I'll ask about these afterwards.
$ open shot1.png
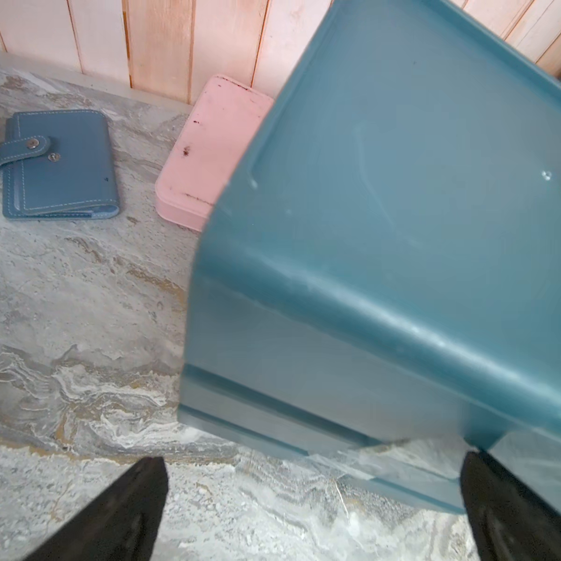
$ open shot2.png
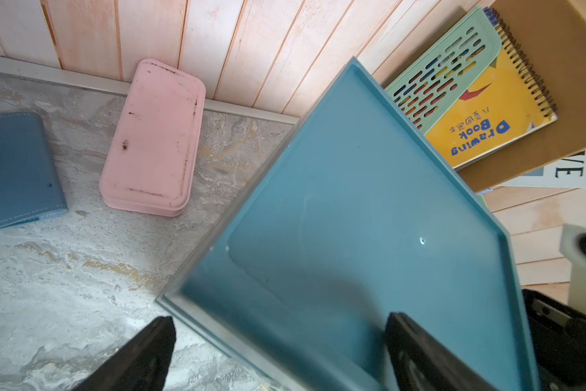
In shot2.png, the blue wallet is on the left.
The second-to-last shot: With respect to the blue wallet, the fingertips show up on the right side of the frame.
